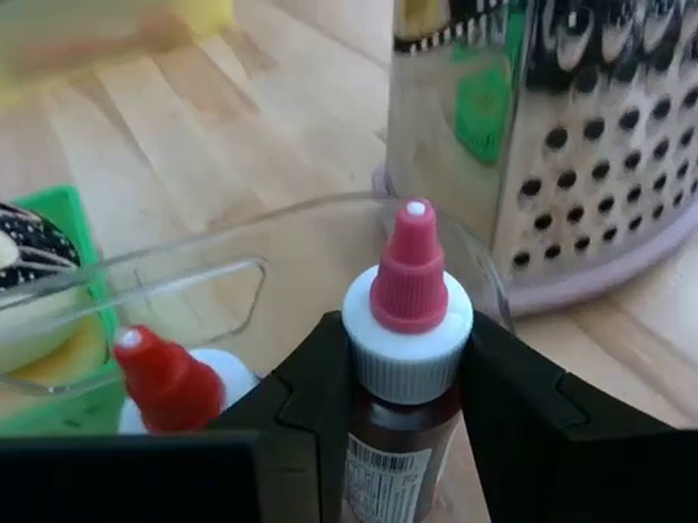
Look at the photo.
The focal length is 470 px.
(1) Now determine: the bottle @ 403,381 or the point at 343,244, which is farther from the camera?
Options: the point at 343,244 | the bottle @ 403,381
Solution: the point at 343,244
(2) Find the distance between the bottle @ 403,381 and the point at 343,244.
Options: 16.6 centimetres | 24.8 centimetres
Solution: 16.6 centimetres
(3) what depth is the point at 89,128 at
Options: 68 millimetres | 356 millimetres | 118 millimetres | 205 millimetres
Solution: 356 millimetres
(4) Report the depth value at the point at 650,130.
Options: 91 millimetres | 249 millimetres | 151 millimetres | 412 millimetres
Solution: 151 millimetres
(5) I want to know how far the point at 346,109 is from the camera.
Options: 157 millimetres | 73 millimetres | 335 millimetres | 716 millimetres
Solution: 335 millimetres
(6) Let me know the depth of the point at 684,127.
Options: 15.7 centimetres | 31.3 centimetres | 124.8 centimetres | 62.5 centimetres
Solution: 15.7 centimetres
